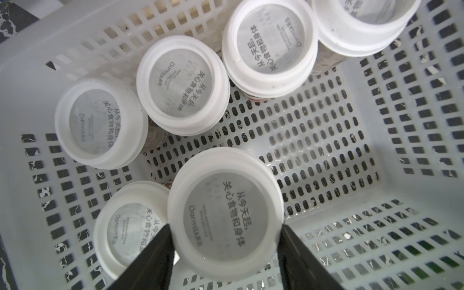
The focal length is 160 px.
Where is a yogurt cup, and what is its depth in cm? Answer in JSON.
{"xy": [226, 202], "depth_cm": 9.4}
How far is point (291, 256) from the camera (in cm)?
7.5
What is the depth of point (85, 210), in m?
0.139
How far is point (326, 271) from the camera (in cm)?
6.0
